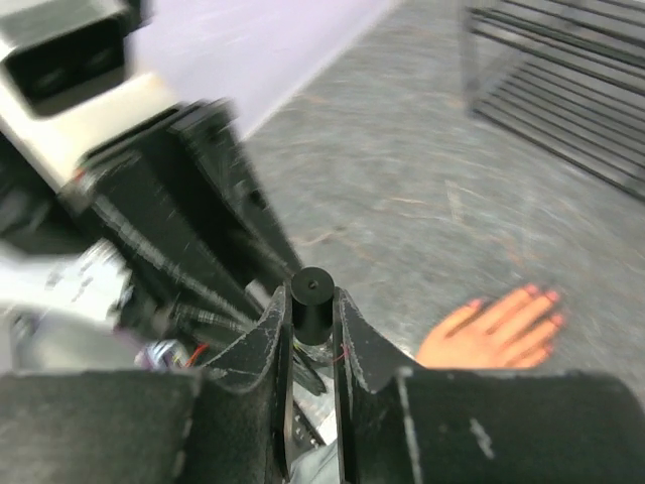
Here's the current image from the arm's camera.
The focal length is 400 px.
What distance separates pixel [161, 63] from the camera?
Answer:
Pixel [161, 63] appears at a camera distance of 62.1 centimetres.
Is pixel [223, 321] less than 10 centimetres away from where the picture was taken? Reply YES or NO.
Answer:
NO.
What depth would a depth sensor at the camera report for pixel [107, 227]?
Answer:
The range from the camera to pixel [107, 227] is 15.3 centimetres.
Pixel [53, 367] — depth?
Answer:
Pixel [53, 367] lies at roughly 63.0 centimetres from the camera.
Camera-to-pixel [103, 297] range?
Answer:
Pixel [103, 297] lies at roughly 41.3 centimetres from the camera.
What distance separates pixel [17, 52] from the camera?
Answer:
Pixel [17, 52] lies at roughly 11.8 centimetres from the camera.
